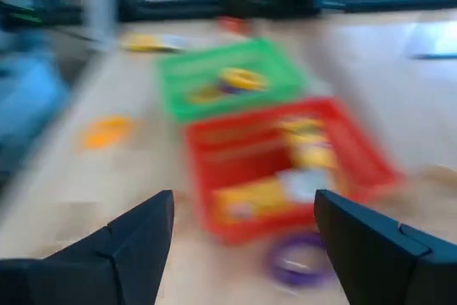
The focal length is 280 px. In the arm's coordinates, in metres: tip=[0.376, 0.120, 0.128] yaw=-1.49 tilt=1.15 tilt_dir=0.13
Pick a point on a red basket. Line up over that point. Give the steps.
Red basket: pixel (238, 147)
Going straight down, the gripper lands at: (260, 304)
Error right in the image ≈ -0.010 m
Error up in the image ≈ 0.140 m
Image right, in the arm's axes = (cos(yaw), sin(yaw)) = (cos(-1.49), sin(-1.49)) = (0.081, -0.997)
Image up, in the arm's axes = (-sin(yaw), cos(yaw)) = (0.997, 0.081)
Move = error right * image right + error up * image up = -0.010 * (0.081, -0.997) + 0.140 * (0.997, 0.081) = (0.139, 0.021) m
Goal = tip + move = (0.376, 0.120) + (0.139, 0.021) = (0.515, 0.141) m
Length of the move = sqrt(0.139^2 + 0.021^2) = 0.141 m
Already lined up (within 0.02 m)? 0.141 >= 0.02, so no
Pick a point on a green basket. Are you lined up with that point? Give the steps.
Green basket: pixel (190, 70)
Going straight down, the gripper lands at: (260, 304)
Error right in the image ≈ -0.065 m
Error up in the image ≈ 0.265 m
Image right, in the arm's axes = (cos(yaw), sin(yaw)) = (cos(-1.49), sin(-1.49)) = (0.081, -0.997)
Image up, in the arm's axes = (-sin(yaw), cos(yaw)) = (0.997, 0.081)
Move = error right * image right + error up * image up = -0.065 * (0.081, -0.997) + 0.265 * (0.997, 0.081) = (0.259, 0.086) m
Goal = tip + move = (0.376, 0.120) + (0.259, 0.086) = (0.635, 0.206) m
Length of the move = sqrt(0.259^2 + 0.086^2) = 0.273 m
Lined up (within 0.02 m)? 0.273 >= 0.02, so no
